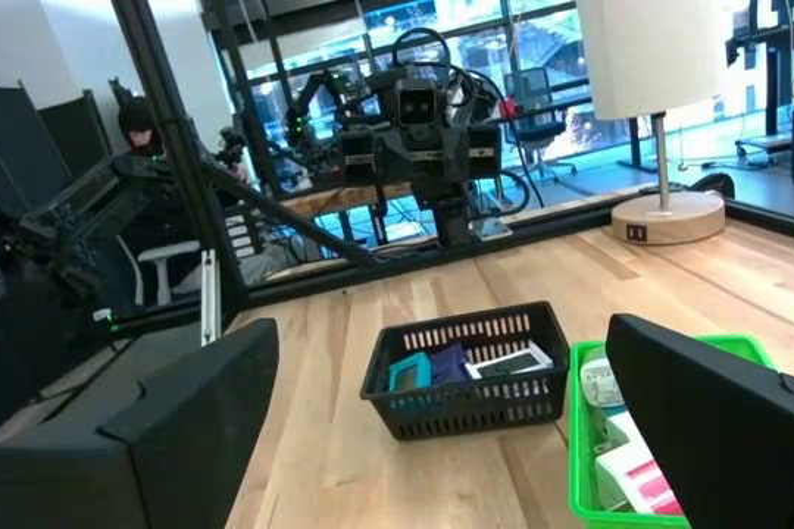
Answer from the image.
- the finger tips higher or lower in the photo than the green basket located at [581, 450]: higher
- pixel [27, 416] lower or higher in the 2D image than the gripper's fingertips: lower
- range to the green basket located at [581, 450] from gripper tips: 19.2 centimetres
